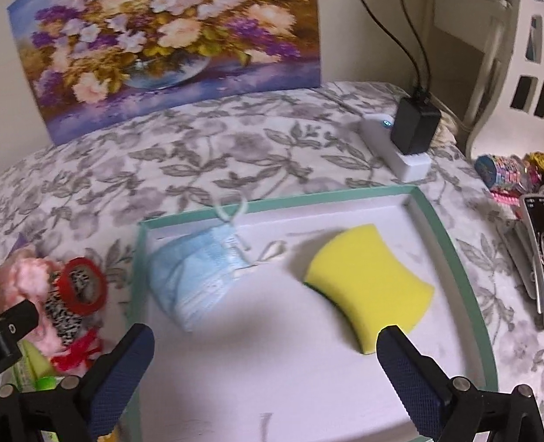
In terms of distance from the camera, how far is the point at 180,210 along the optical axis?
0.950 ft

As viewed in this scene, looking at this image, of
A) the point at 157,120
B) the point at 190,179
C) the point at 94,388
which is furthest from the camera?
the point at 157,120

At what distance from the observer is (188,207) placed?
0.958ft

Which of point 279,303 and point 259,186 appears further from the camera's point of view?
point 259,186

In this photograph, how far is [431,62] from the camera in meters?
0.47

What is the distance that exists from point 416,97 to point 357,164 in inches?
4.57

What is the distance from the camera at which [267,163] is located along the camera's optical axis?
1.075 feet

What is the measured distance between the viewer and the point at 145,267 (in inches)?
8.92

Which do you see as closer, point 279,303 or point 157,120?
point 279,303

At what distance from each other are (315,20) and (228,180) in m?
0.33

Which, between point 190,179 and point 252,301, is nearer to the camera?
point 252,301

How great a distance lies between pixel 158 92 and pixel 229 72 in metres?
0.14

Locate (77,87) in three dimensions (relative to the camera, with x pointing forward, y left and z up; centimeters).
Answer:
(37.4, 37.2, 27.5)

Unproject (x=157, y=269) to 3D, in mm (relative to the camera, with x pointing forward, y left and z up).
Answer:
(211, 97, -40)

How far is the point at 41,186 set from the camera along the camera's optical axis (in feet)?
1.18

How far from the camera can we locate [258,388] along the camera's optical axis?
173mm

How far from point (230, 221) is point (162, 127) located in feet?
0.87

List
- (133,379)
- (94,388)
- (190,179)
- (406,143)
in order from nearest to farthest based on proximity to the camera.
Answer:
(94,388)
(133,379)
(406,143)
(190,179)

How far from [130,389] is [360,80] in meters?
0.62

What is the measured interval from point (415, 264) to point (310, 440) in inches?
7.17

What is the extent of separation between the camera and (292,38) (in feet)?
1.28

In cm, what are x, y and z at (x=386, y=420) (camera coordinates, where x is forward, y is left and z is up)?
(14.9, -9.0, -14.9)

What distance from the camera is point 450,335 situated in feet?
0.60
